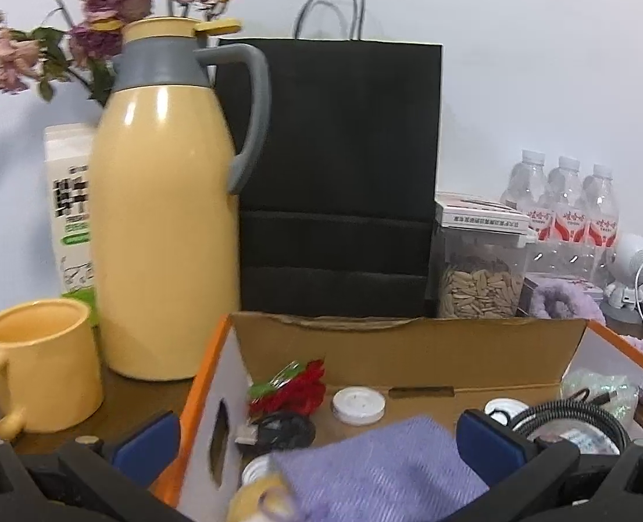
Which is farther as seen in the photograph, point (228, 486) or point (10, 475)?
point (228, 486)

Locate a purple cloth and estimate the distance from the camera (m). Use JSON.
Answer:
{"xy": [381, 469], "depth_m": 0.177}

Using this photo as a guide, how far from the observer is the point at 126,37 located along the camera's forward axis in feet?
1.039

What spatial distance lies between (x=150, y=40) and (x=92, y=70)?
0.567 ft

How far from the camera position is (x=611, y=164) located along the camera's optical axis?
56.8 centimetres

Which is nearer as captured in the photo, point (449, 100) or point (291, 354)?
point (291, 354)

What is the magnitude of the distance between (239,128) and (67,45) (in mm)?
250

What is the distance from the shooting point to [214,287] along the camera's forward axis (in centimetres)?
36.6

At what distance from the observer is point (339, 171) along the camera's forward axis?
1.558 ft

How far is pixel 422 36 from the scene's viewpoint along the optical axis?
0.533 m

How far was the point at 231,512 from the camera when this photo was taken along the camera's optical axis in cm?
16.6

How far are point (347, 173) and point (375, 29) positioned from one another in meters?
0.234

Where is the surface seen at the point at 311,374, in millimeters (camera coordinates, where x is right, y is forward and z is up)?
(-7, 300, -80)

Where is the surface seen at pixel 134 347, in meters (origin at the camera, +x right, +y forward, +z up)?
(-0.161, 0.343, -0.072)

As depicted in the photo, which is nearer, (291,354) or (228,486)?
(228,486)

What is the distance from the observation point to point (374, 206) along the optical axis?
47.8 cm

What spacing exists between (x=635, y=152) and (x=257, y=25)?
0.611 m

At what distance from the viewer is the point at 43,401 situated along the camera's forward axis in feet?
0.849
